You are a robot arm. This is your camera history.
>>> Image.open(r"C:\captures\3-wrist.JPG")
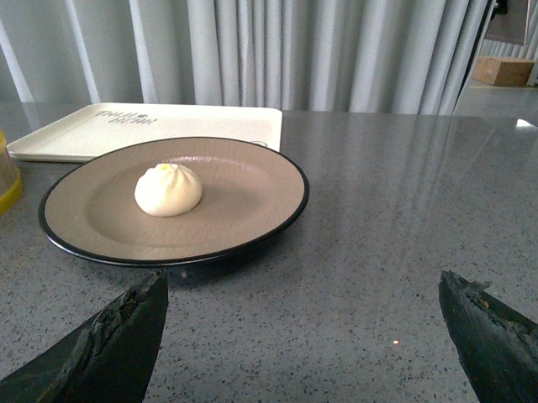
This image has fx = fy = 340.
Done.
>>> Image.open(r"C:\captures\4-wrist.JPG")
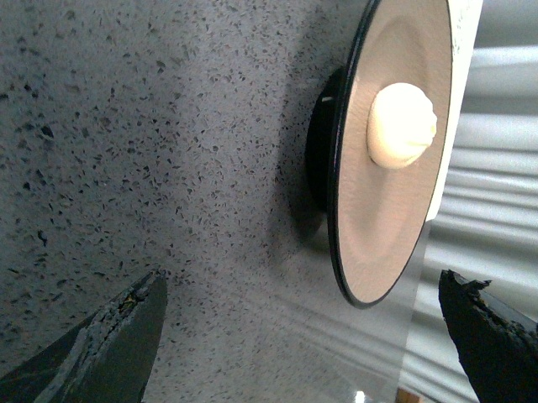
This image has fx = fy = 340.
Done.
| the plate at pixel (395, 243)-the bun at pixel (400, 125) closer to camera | The bun |
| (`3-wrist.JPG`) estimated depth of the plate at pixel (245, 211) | 31.2 cm |
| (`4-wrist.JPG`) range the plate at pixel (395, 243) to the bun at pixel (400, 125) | 11.4 cm |
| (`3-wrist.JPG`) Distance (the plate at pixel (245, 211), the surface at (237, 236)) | 6.6 cm |
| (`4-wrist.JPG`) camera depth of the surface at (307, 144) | 21.6 cm |
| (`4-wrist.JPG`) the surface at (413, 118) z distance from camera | 21.4 cm |
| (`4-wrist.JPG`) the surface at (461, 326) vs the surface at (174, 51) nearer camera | The surface at (461, 326) |
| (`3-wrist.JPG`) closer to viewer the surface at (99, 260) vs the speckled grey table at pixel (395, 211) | The surface at (99, 260) |
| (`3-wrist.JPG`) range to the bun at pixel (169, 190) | 29.0 cm |
